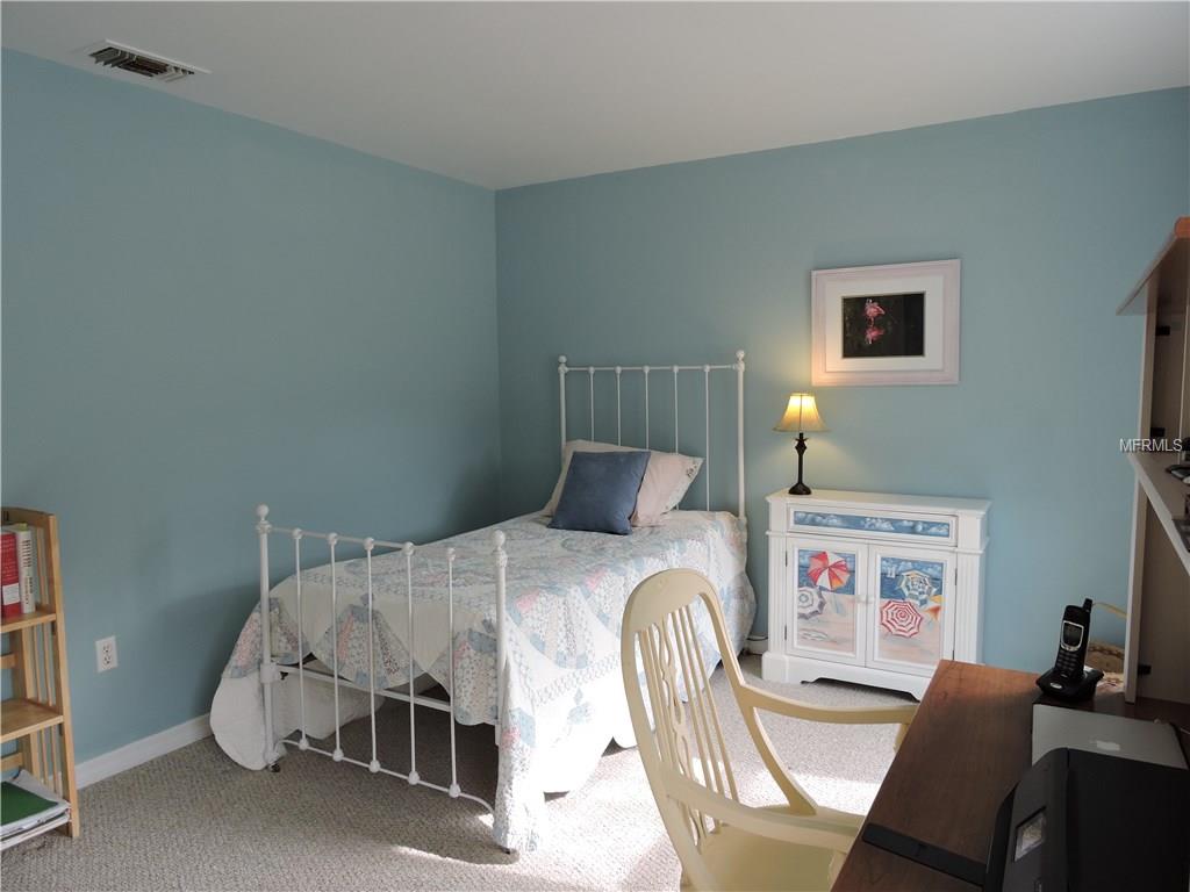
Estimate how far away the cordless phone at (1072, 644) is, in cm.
170.6
